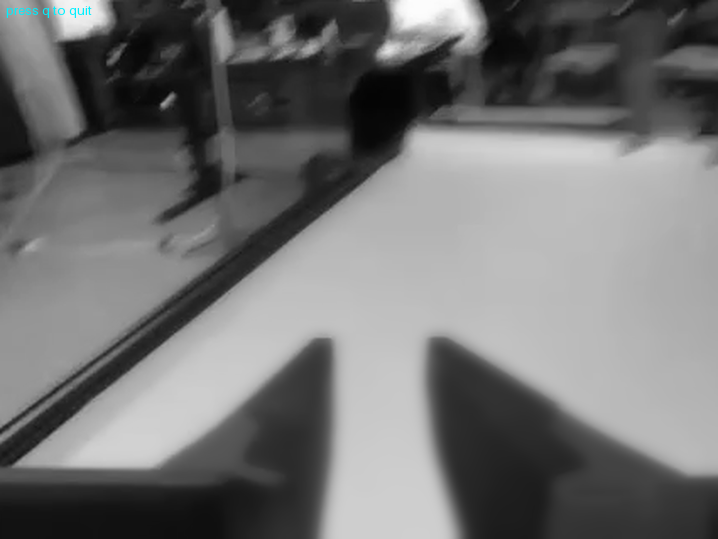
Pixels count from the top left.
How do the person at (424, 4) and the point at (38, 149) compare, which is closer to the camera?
The person at (424, 4) is closer to the camera.

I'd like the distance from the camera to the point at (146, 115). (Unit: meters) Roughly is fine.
I'd estimate 4.0 m.

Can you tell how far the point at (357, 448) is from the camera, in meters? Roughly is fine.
The camera is 0.3 m from the point at (357, 448).

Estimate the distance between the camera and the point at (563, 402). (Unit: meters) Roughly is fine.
Estimated at 0.3 m.

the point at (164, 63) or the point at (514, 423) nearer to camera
the point at (514, 423)

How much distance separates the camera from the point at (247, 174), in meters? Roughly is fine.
3.2 m from the camera.

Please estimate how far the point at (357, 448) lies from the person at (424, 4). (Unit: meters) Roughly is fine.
I'd say 2.4 m.

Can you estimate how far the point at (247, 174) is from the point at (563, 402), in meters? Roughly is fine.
Approximately 3.1 m.

